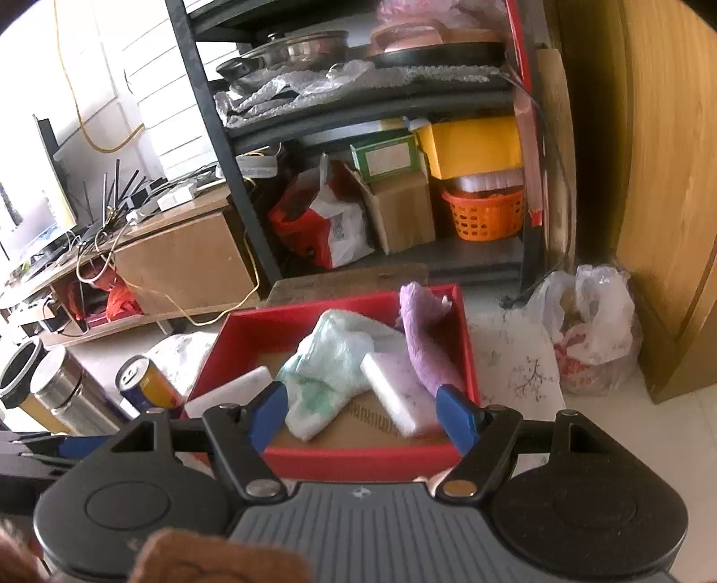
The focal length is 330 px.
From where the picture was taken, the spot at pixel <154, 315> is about 83 cm away.
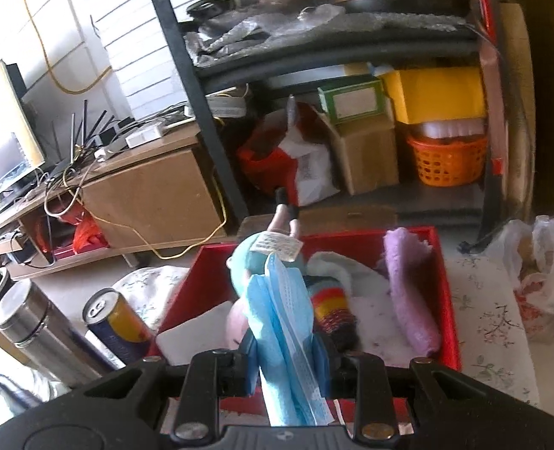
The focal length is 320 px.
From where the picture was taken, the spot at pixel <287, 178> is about 73 cm away.
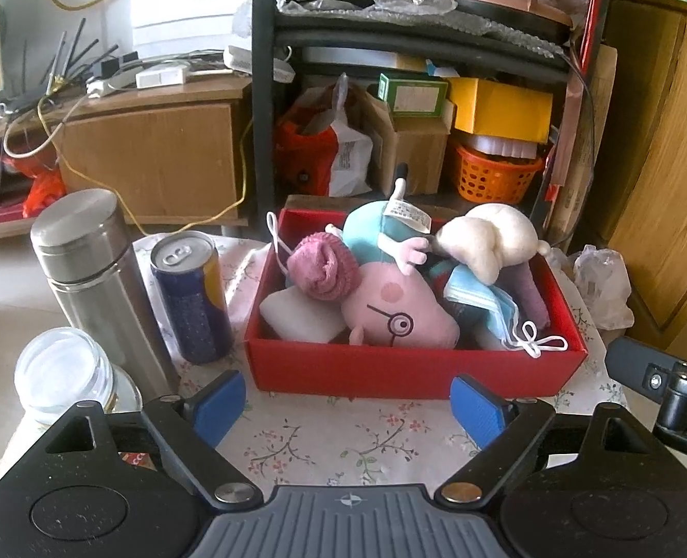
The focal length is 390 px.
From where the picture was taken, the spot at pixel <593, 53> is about 47 cm away.
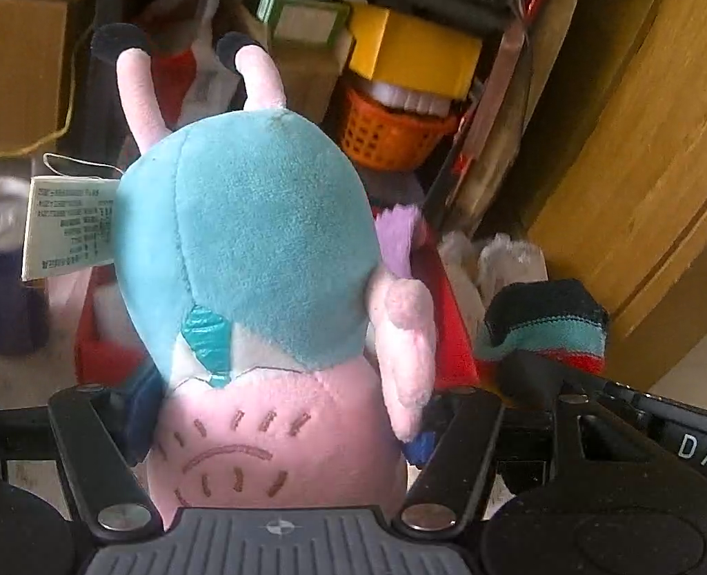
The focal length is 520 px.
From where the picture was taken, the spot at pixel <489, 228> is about 104 cm away.
